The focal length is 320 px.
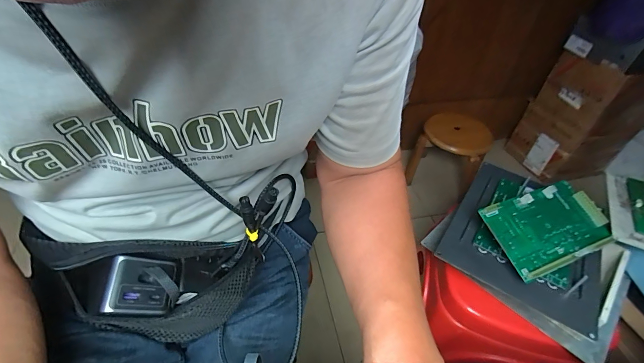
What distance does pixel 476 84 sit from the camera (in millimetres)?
1512

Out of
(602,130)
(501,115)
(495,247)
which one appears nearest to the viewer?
(495,247)

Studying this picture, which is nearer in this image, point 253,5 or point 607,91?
point 253,5

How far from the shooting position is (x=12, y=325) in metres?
0.245

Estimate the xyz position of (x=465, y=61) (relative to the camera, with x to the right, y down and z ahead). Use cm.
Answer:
(67.1, -55.8, 149.8)

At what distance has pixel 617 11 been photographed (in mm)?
1027

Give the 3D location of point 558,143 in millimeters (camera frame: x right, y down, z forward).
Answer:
(962, -155, 1304)

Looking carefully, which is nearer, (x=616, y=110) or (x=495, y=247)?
(x=495, y=247)

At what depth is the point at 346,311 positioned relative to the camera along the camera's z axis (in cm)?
96.0

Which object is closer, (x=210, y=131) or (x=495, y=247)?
(x=210, y=131)

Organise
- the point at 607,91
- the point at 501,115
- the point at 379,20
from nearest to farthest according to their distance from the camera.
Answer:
the point at 379,20 < the point at 607,91 < the point at 501,115

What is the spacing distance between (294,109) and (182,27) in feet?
0.306

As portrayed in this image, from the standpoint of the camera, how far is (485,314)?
528 millimetres

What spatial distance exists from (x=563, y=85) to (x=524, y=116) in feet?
0.686

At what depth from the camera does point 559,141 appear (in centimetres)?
130.7

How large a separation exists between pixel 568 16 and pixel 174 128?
58.24 inches

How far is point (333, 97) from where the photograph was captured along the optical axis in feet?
0.808

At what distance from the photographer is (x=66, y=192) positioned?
0.256 m

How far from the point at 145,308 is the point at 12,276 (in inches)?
4.92

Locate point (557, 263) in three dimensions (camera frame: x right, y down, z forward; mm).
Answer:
(348, 121, 474)

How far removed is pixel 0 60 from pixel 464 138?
1249 millimetres

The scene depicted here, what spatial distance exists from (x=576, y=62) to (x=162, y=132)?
1.475 m

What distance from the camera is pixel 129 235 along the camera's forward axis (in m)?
0.283
